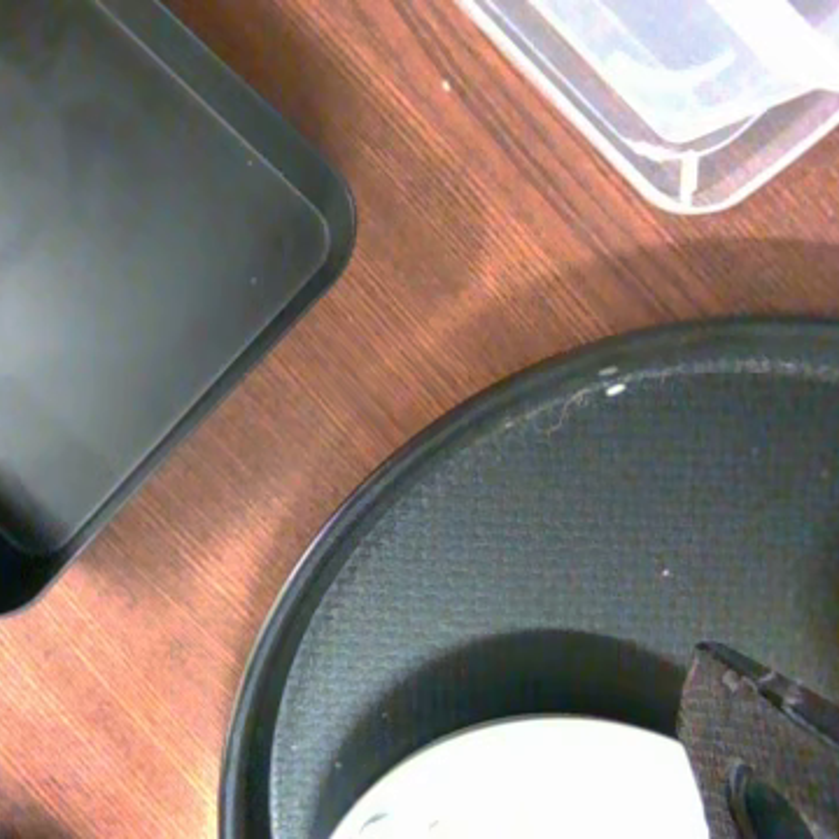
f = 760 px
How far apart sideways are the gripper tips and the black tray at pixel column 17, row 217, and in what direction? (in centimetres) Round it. left by 11
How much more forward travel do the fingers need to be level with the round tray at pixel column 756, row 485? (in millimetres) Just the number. 157
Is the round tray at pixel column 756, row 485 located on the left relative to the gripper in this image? No
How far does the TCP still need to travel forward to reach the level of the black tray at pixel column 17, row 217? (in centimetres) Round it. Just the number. 20
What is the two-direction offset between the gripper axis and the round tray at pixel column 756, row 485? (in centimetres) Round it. right by 15 and down by 6
